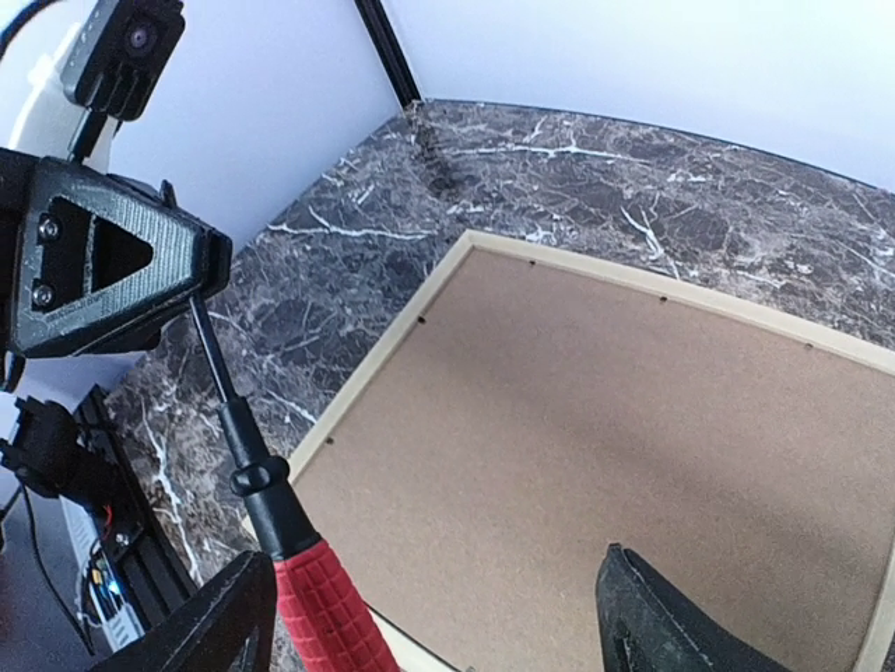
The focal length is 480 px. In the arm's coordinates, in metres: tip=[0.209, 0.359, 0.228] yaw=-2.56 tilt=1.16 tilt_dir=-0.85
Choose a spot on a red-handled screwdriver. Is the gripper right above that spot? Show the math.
Red-handled screwdriver: pixel (337, 637)
Where the gripper would land: (539, 633)
Offset right in the image ≈ -0.028 m
Offset up in the image ≈ -0.013 m
Image right, in the arm's axes = (cos(yaw), sin(yaw)) = (cos(-2.56), sin(-2.56)) = (-0.836, -0.549)
Image up, in the arm's axes = (-sin(yaw), cos(yaw)) = (0.549, -0.836)
Move = offset right · image right + offset up · image up = -0.028 · (-0.836, -0.549) + (-0.013) · (0.549, -0.836) = (0.016, 0.026) m
Goal = tip + move = (0.209, 0.359) + (0.016, 0.026) = (0.225, 0.385) m
Length of the move = √(0.016² + 0.026²) = 0.031 m
Lined up (within 0.02 m)? 0.031 ≥ 0.02, so no
